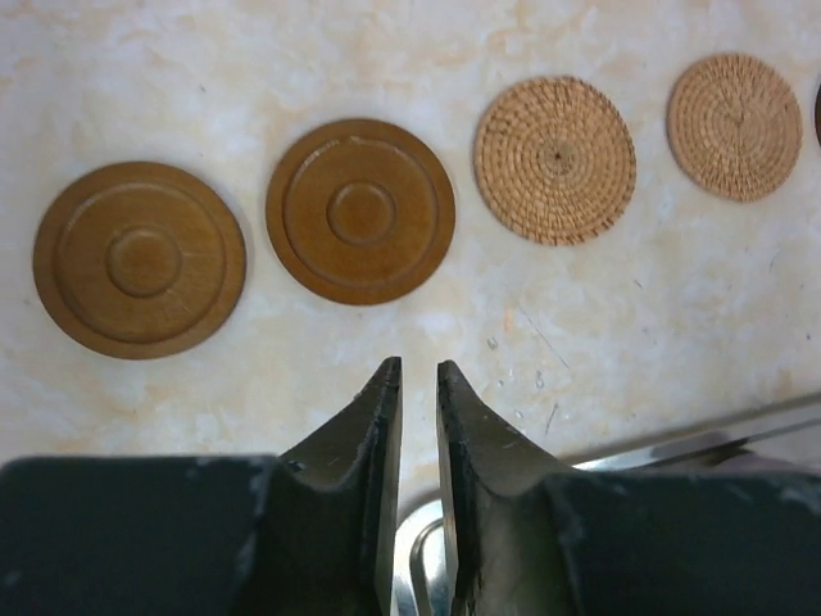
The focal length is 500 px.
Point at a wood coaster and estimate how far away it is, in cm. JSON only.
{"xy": [141, 247], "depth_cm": 27.7}
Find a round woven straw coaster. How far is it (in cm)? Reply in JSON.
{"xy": [554, 157], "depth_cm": 31.3}
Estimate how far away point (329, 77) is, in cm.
29.9
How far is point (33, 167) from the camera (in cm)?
27.5
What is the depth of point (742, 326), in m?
0.334
